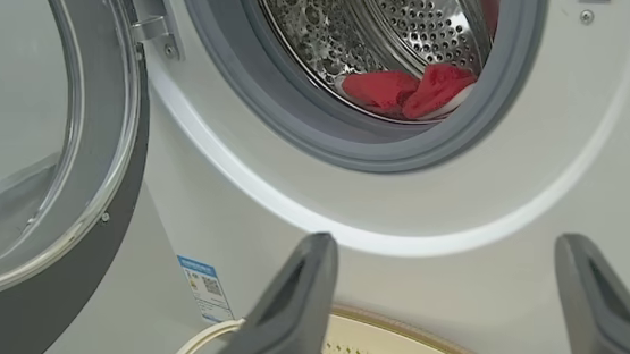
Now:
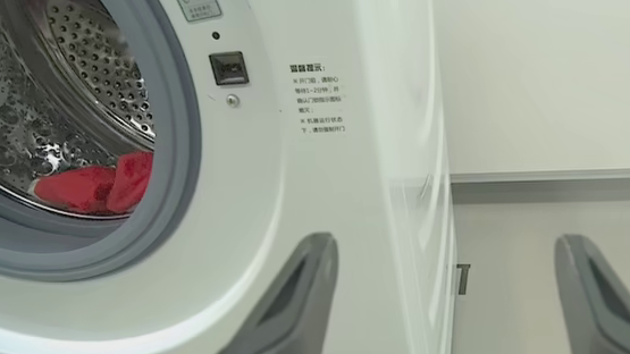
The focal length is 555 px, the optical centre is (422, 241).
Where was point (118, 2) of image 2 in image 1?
out of view
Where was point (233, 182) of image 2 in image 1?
[555, 102]
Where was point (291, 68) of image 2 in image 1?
out of view
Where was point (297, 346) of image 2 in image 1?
on the gripper
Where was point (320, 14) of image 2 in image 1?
out of view
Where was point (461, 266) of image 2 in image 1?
out of view
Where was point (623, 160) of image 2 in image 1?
out of view
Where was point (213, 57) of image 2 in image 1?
out of view
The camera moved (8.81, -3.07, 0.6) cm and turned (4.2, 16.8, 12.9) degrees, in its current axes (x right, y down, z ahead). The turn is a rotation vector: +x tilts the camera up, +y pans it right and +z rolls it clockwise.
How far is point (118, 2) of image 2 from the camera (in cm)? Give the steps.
Match in image 1: out of view, so can't triangulate
Depth ≈ 32.0 cm
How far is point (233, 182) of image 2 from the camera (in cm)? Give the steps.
Match in image 1: (555, 102)
Lens distortion: small
Corrected for the turn = (555, 102) rotated by (-4.2, -16.8, -12.9) degrees = (362, 139)
Shift in x = 362 - 233 = 129 px
Pixels from centre = 362 - 422 = -60 px
Depth = (focal length · move right - pixels from centre · move ahead) / shift = (555 · 8.81 - (-60) · 0.6) / 129 = (4889.55 - (-36)) / 129 = 4925.55 / 129 = 38.2 cm
